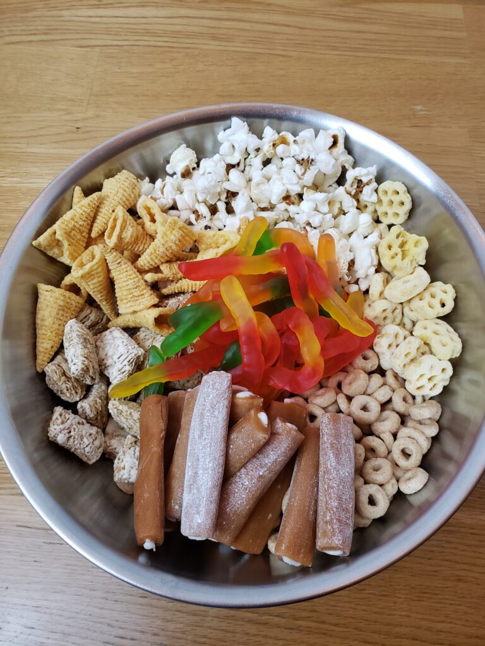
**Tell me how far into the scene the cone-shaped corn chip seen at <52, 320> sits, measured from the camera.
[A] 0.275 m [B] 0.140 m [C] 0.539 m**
A

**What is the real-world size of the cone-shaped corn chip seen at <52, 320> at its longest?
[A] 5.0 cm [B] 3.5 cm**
B

